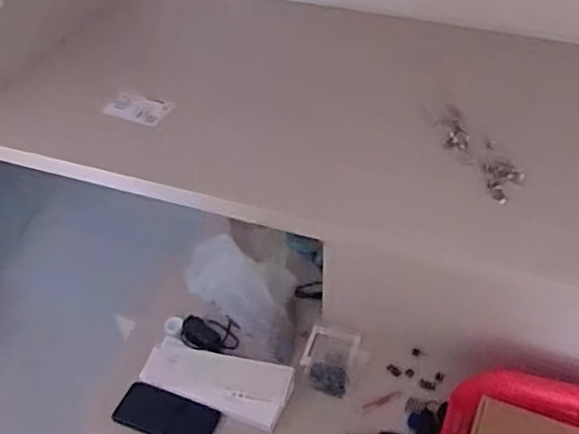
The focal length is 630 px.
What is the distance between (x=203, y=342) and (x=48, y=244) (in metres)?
1.501

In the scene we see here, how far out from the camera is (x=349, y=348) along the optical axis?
109.7cm

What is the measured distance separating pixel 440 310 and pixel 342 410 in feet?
0.746

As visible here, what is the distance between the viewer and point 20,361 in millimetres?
2227

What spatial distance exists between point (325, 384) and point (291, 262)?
0.873 ft

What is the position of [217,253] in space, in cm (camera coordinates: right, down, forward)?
(-12.1, 6.4, 106.5)

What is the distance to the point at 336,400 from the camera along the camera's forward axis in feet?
3.320

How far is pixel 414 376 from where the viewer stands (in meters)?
1.029

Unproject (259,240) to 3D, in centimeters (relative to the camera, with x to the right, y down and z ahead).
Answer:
(-5.5, 4.7, 118.3)

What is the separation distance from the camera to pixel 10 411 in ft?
7.068

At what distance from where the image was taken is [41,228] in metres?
2.381

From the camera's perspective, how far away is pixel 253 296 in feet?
3.526

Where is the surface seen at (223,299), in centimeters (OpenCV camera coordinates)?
(-11.3, 14.4, 107.7)

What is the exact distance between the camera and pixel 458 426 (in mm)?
907

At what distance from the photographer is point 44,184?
2.341 metres
